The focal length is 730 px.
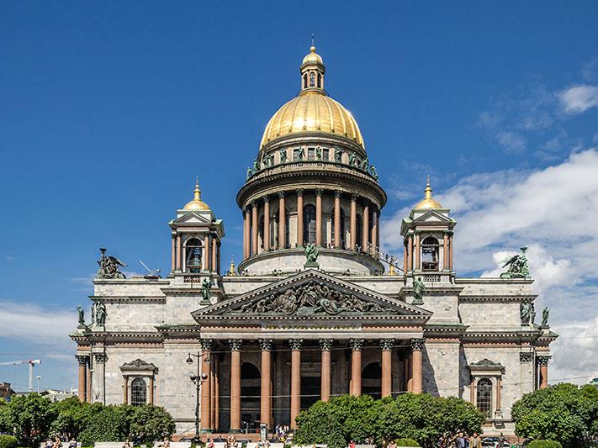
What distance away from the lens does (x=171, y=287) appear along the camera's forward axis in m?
69.6

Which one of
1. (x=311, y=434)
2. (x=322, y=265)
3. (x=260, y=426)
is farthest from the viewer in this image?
(x=322, y=265)

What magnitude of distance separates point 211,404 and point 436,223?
2687 cm

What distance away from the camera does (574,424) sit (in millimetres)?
47120

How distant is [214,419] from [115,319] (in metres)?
15.3

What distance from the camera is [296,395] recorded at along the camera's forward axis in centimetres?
6166

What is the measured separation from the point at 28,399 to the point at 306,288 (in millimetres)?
24128

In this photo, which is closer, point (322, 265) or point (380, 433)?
point (380, 433)

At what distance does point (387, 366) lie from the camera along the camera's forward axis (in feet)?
205

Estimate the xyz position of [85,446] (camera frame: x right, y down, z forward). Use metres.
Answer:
(-14.56, 15.20, 49.96)

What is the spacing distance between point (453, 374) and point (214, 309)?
73.4 ft

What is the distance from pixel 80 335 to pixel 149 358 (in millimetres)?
7997

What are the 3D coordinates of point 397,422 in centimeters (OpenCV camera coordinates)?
(662, 1337, 4903)

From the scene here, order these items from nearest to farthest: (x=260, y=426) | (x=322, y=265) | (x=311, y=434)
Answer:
1. (x=311, y=434)
2. (x=260, y=426)
3. (x=322, y=265)

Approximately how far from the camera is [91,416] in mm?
55262

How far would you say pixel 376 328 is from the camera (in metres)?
62.8

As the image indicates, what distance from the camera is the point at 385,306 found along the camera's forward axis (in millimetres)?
63054

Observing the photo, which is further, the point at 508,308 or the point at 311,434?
the point at 508,308

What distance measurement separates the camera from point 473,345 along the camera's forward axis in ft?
226

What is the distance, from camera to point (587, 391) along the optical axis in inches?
1933

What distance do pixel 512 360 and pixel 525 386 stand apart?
2591 millimetres

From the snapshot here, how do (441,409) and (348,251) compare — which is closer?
(441,409)

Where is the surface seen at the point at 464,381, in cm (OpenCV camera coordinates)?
(1545, 1467, 6785)
